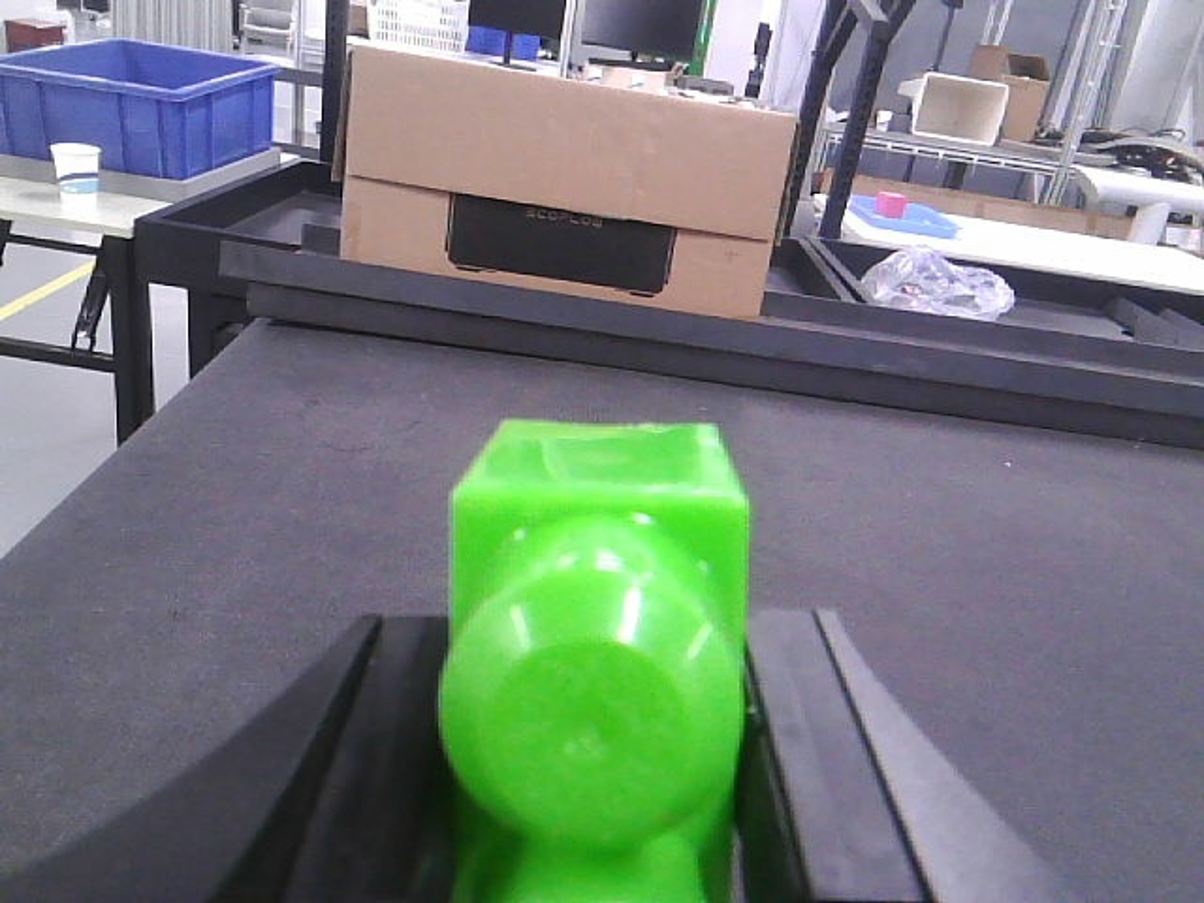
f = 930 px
What's the distance from my viewpoint to the green block?
(A) 0.03 m
(B) 0.05 m
(C) 0.08 m
C
Please report the distance between the lens and the cardboard box.
(A) 0.59 m
(B) 0.95 m
B
For my lab report, what is the width of the cardboard box?
(A) 0.30 m
(B) 0.15 m
(C) 0.42 m
(D) 0.21 m
D
If you measured straight from the paper cup to the blue bin with a ruler, what would you get?
(A) 0.07 m
(B) 0.14 m
B
What does the cardboard box measure lengthwise?
(A) 2.13 m
(B) 0.45 m
(C) 0.97 m
B
What's the depth of the crumpled plastic bag in this frame?
(A) 0.78 m
(B) 1.66 m
B
